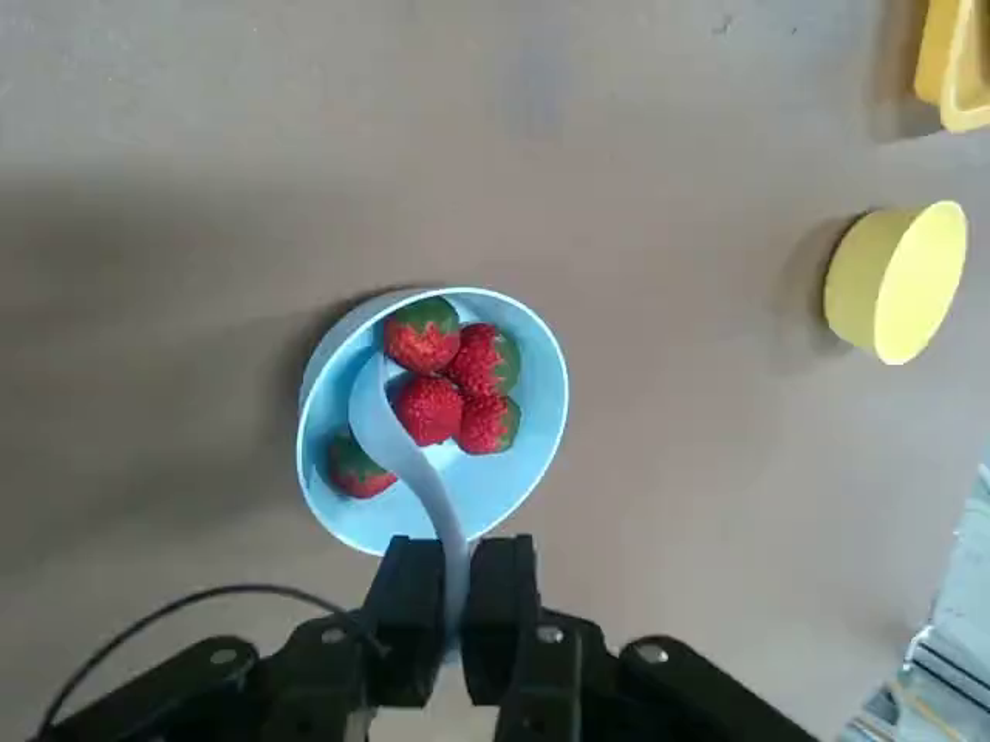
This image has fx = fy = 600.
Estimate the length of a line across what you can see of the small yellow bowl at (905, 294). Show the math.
Real size: about 10.1 cm
Edge pixels: (861, 349), (924, 208)
Size in the image = sqrt((924 - 861)^2 + (349 - 208)^2) = 154 px
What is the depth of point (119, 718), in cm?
8.4
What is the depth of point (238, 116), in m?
0.21
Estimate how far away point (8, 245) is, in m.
0.19
